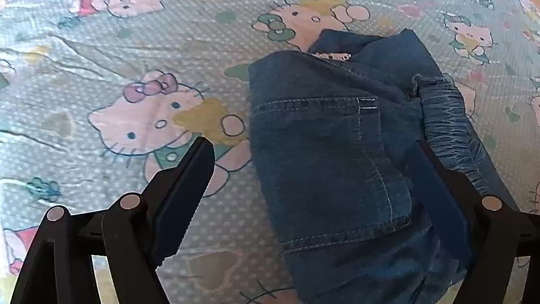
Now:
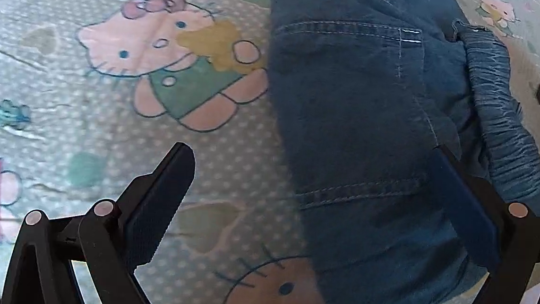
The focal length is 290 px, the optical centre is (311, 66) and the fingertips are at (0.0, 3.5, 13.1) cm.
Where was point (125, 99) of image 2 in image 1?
[138, 174]
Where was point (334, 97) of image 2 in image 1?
[302, 166]
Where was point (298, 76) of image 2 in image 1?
[274, 148]
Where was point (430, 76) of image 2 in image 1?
[387, 136]
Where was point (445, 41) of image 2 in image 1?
[401, 102]
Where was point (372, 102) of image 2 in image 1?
[331, 170]
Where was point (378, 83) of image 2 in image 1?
[338, 151]
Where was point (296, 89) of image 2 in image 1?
[273, 160]
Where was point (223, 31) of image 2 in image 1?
[212, 108]
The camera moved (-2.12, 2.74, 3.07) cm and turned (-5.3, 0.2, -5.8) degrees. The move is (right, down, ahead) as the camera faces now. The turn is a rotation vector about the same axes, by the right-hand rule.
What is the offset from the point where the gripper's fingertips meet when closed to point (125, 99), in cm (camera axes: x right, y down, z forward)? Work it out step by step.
Same point in image 1: (138, 174)
Lens distortion: too large to triangulate
Depth by eye ≈ 13.2 cm
Right of the camera ≈ -10.0 cm
Down from the camera ≈ 1.8 cm
Offset = (right, down, depth) - fingertips = (-10.0, 1.8, 13.2) - (0.0, 3.5, 13.1) = (-10.0, -1.7, 0.1) cm
Between the fingers? no
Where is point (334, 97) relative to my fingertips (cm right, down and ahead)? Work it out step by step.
Same point in image 1: (302, 166)
Lens distortion: small
Corrected for the turn = (302, 166) rotated by (5.3, -0.2, 5.8) degrees = (293, 135)
Disparity in x = 293 - 334 = -41 px
Pixels from centre = 293 - 311 = -18 px
Depth = (focal length × move right - pixels from centre × move ahead) / disparity = (290 × (-2.12) - (-18) × 3.07) / (-41) = (-614.8 - (-55.26)) / (-41) = -559.54 / (-41) = 13.6 cm
Right of the camera = (x - centre x) × depth / focal length = (334 - 311) × 13.6 / 290 = 1.1 cm
Down from the camera = (y - centre y) × depth / focal length = (97 - 66) × 13.6 / 290 = 1.5 cm
Offset = (right, down, depth) - fingertips = (1.1, 1.5, 13.6) - (0.0, 3.5, 13.1) = (1.1, -2.0, 0.5) cm
Between the fingers? maybe
